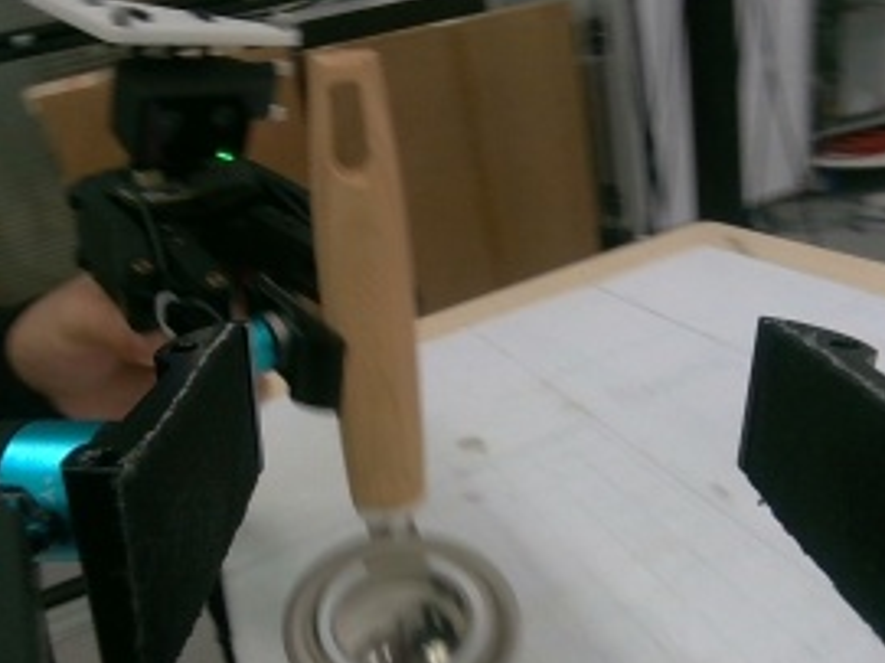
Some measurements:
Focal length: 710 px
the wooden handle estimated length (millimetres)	116
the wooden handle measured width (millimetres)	22
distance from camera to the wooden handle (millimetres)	163
